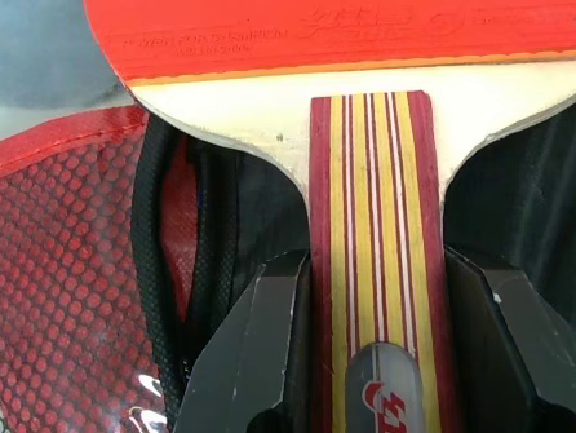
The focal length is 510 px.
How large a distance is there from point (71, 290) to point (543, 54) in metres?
0.118

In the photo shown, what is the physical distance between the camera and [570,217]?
4.46 inches

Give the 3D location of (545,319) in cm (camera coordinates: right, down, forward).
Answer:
(3.3, 1.3, 6.4)

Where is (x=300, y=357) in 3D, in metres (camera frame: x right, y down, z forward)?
(0.002, 0.018, 0.067)

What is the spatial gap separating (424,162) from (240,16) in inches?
2.13

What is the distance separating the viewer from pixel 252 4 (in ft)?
0.375

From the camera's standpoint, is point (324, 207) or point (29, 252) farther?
point (29, 252)

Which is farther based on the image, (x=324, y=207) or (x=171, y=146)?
(x=171, y=146)

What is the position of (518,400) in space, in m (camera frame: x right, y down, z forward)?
(0.028, 0.022, 0.061)

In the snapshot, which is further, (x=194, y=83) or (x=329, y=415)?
(x=194, y=83)

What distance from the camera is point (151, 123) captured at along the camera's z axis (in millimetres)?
128

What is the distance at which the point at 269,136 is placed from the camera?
106 millimetres

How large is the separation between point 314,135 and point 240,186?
35 millimetres

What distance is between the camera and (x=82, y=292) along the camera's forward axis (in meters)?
0.123

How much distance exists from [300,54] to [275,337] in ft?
0.222

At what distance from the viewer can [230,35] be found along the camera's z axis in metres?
0.114

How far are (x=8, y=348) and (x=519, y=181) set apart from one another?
0.127 meters

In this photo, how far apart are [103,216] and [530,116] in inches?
3.94

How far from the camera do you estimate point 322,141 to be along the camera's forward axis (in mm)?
98

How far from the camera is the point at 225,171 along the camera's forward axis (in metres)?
0.128

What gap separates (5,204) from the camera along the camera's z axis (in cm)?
13.2
